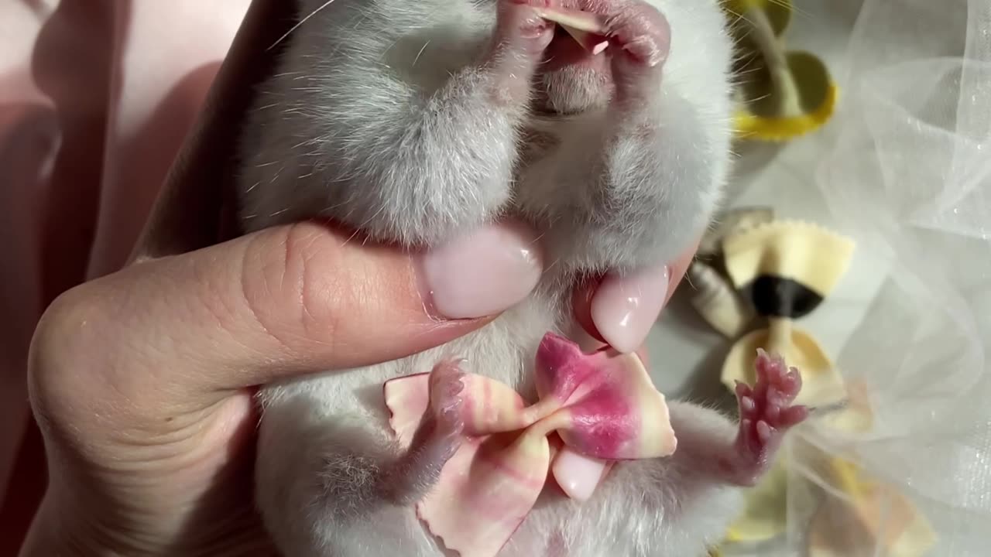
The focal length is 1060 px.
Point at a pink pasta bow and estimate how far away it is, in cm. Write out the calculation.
Pixel: (521, 434)
Opposite edges: (418, 504), (650, 381)
Size in pixels = √((650 - 418)² + (504 - 381)²) = 263 px
Actual size ≈ 3.0 cm
Distance from the camera = focal length · actual size / size in pixels = 1060 · 3.0 / 263 = 12.1 cm
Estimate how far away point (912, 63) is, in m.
0.150
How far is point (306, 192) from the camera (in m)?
0.122
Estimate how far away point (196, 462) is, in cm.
12.6
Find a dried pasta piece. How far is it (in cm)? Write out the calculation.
Pixel: (786, 299)
Opposite edges: (782, 221), (796, 401)
Size in pixels = √((796 - 782)² + (401 - 221)²) = 181 px
Actual size ≈ 3.0 cm
Distance from the camera = focal length · actual size / size in pixels = 1060 · 3.0 / 181 = 17.6 cm
